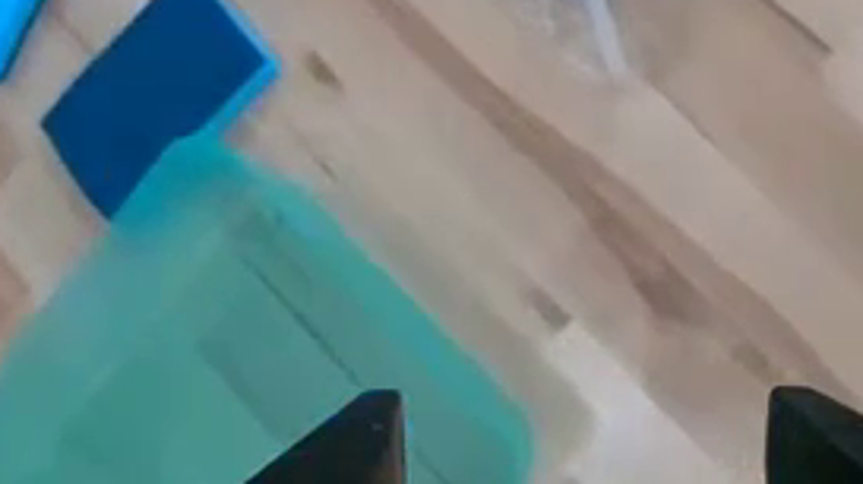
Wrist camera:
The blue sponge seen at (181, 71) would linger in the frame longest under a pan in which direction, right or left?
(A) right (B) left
B

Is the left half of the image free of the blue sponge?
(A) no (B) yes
A

